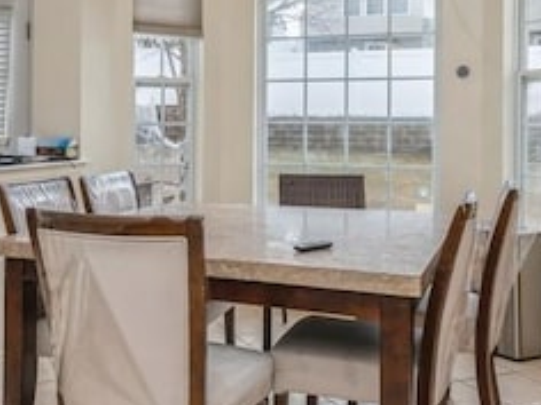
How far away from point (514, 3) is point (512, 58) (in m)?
0.30

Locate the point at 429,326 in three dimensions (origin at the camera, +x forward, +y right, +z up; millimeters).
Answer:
(2014, 418, -322)

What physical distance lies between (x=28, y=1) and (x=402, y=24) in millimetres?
2368

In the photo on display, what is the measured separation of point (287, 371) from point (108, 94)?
2.61m

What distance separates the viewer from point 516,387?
132 inches

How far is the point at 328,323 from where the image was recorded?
2.44 meters

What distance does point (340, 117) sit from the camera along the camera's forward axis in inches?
180

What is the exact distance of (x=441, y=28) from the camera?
4247 millimetres

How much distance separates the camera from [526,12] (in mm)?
3967

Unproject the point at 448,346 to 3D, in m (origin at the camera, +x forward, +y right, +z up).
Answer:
(2.15, 0.50, -0.40)

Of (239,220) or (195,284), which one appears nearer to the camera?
(195,284)

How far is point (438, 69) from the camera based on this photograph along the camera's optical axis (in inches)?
169

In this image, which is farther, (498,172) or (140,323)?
(498,172)

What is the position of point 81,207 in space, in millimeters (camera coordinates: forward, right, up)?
(2803, -743, -13)

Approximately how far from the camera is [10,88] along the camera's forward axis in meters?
4.56

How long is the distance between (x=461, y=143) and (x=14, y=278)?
9.16 feet

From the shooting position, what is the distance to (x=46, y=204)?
265cm

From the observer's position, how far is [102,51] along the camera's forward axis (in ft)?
13.7

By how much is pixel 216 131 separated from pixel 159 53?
615 millimetres

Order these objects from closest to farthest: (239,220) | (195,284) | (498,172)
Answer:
(195,284)
(239,220)
(498,172)

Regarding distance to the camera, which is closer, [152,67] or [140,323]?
[140,323]

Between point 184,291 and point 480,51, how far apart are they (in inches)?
120

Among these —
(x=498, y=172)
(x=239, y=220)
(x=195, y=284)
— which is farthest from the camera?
(x=498, y=172)
